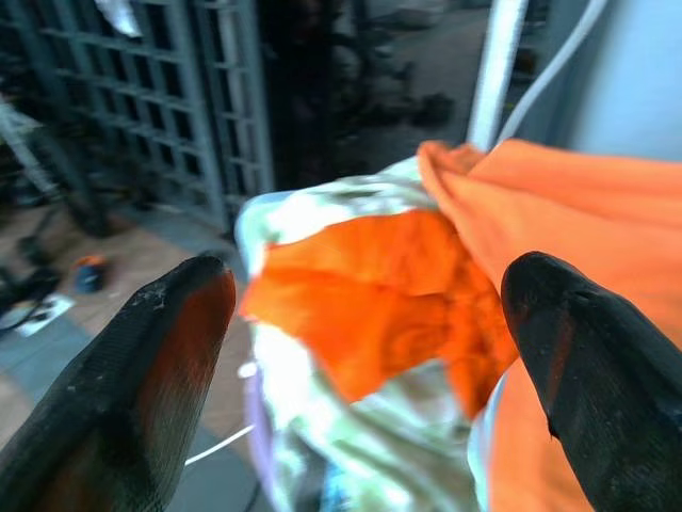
Prompt: i need the depth for the orange cloth located at <372, 293>
A rough figure will do. Answer in a sentence.
Response: That's 10 inches.

Prompt: Is the point at <327, 469> at less than 6.5 inches from the camera?
Response: no

Prompt: Depth reading at the point at <30, 323>? A rough figure will do. Answer in a sentence.
Response: That's 42 inches.

